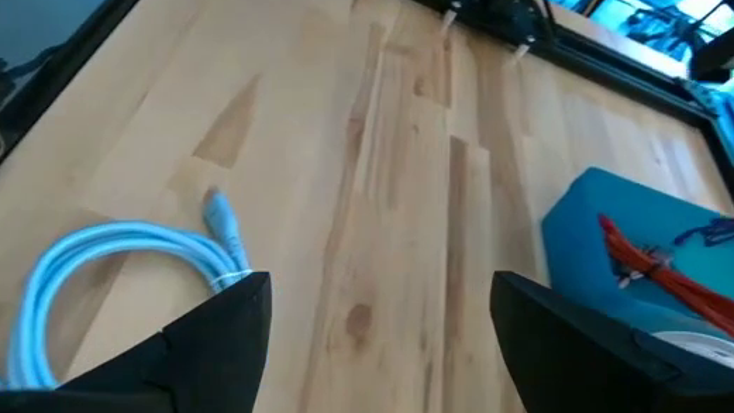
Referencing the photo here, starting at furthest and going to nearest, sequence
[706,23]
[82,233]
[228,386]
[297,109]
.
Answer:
1. [706,23]
2. [297,109]
3. [82,233]
4. [228,386]

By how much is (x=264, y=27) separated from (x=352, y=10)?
12.1 cm

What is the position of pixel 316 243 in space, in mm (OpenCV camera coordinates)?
(-37, 27, 330)

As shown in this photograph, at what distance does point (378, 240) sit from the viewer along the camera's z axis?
354 millimetres

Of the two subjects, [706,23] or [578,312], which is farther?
[706,23]

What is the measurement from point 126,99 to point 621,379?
0.362m

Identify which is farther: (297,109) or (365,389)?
(297,109)

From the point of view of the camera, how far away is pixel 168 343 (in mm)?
68

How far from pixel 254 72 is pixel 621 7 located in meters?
3.442

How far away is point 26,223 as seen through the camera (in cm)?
26.0

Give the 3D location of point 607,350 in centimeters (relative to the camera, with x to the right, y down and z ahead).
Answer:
(3.6, 2.1, 6.9)

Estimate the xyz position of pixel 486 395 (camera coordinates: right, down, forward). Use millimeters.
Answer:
(82, 130, 316)

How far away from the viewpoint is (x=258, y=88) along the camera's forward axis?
15.49 inches

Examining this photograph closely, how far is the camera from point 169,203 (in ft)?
0.993

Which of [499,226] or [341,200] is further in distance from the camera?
[499,226]

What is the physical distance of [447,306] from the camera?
344mm

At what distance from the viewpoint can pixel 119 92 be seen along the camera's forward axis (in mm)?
336

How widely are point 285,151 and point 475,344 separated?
0.680 ft

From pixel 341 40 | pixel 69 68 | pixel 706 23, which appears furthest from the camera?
pixel 706 23

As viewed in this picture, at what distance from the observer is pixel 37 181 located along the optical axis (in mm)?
276

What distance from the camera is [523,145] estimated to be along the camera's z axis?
1.629 feet

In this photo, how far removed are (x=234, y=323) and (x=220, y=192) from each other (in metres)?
0.241

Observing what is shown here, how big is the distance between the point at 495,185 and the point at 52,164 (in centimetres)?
36.2
